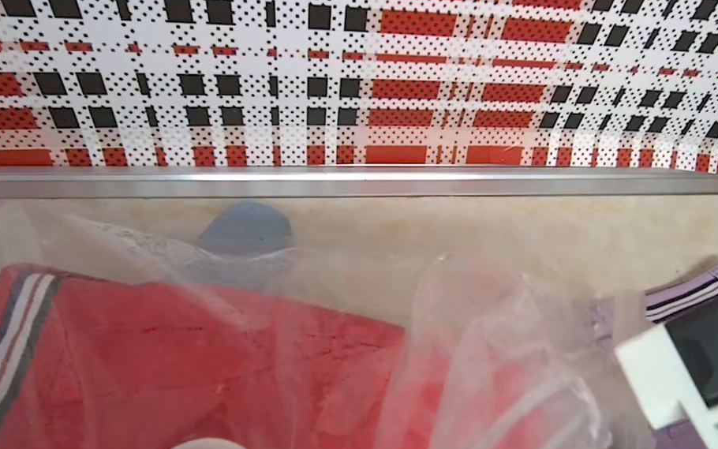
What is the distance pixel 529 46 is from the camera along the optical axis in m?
0.501

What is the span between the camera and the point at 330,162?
57.9cm

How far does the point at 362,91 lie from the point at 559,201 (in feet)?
0.758

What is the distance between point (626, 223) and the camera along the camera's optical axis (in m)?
0.534

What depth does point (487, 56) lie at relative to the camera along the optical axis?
0.505 meters

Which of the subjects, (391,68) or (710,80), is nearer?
(391,68)

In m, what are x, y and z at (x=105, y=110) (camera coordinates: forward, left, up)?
(0.503, 0.220, 0.092)

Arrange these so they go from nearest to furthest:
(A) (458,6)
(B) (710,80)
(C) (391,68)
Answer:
(A) (458,6), (C) (391,68), (B) (710,80)

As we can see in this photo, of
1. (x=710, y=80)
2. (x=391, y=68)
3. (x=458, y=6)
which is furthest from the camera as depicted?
(x=710, y=80)

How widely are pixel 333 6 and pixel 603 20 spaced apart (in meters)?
0.251

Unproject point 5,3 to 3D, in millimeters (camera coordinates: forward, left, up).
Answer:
(427, 254, 149)

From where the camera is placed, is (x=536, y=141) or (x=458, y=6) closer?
(x=458, y=6)

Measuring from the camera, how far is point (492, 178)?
1.875 feet

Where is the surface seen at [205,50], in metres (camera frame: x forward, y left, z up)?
(0.473, 0.125, 0.135)

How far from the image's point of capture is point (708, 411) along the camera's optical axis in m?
0.165

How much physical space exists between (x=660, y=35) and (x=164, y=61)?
46.1cm

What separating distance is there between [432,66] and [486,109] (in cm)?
8.3

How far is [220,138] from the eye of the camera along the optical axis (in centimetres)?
54.0

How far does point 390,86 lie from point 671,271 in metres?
0.327

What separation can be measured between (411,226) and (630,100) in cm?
28.4

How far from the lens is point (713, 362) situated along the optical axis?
16.8cm

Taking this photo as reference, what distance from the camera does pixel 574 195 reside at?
1.833 feet
